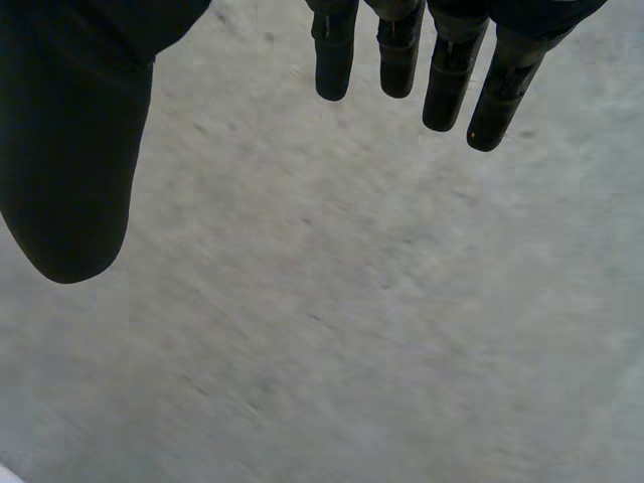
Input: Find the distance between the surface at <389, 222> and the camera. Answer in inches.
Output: 22.1
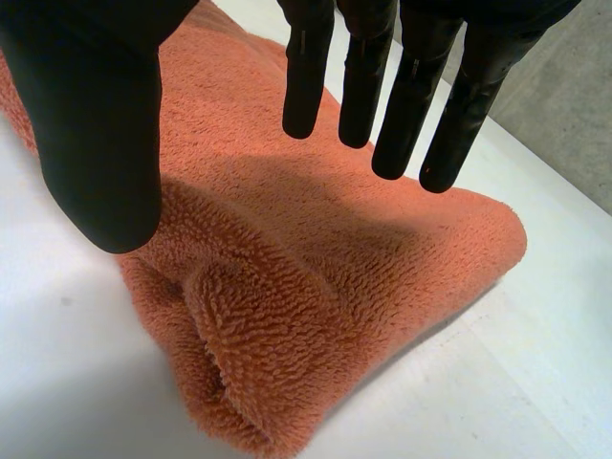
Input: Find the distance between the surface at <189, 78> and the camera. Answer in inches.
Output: 9.5
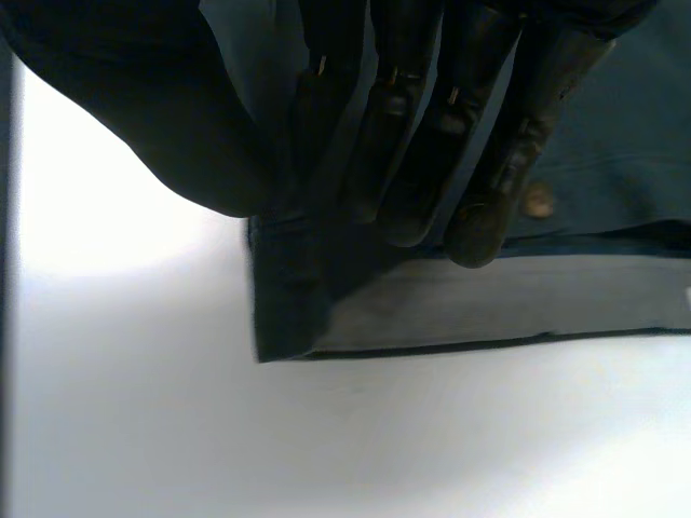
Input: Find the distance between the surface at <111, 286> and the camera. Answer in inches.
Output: 9.0
